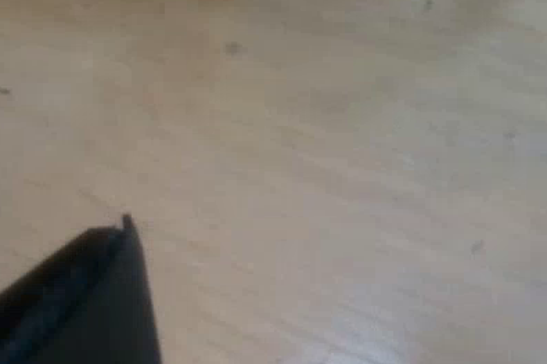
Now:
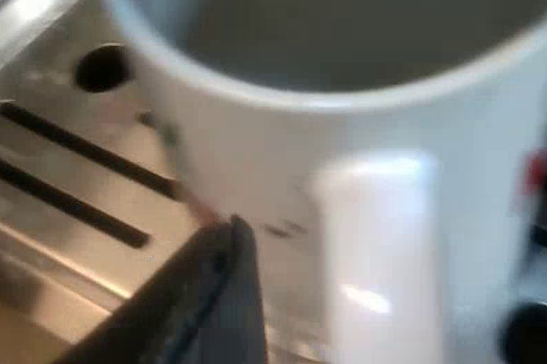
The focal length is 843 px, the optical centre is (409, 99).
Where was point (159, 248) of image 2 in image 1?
out of view
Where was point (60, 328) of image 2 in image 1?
out of view
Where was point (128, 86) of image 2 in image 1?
out of view
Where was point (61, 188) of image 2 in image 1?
out of view
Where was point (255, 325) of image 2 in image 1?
on the gripper
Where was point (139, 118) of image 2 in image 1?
out of view
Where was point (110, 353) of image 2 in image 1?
on the gripper
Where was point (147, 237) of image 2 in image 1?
out of view
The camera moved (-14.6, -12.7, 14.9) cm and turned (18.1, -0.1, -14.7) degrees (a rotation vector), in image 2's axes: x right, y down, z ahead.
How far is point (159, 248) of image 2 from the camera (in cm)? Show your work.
Same point in image 1: out of view, so can't triangulate
Estimated depth ≈ 21.0 cm
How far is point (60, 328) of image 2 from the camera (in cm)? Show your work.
Same point in image 1: out of view, so can't triangulate
Estimated depth ≈ 19.8 cm
